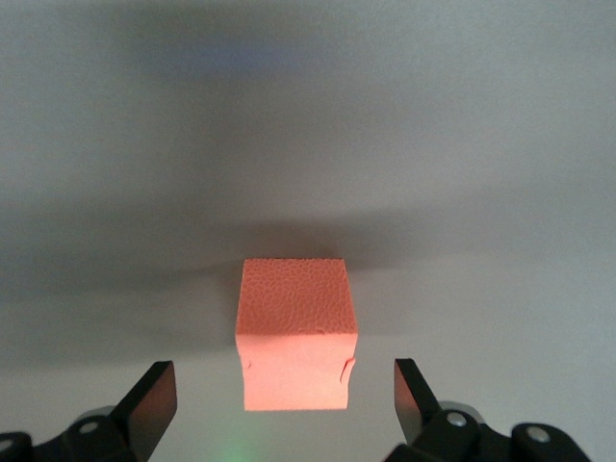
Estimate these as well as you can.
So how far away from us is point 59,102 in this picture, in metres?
It's about 0.174 m away.

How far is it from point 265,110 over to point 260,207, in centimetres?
That's roughly 5.4 cm.

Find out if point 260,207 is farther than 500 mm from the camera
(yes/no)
no

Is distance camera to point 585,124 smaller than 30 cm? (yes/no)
yes

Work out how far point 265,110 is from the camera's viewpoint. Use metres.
Looks like 0.180 m.

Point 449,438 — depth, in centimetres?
It's about 9.7 cm away.

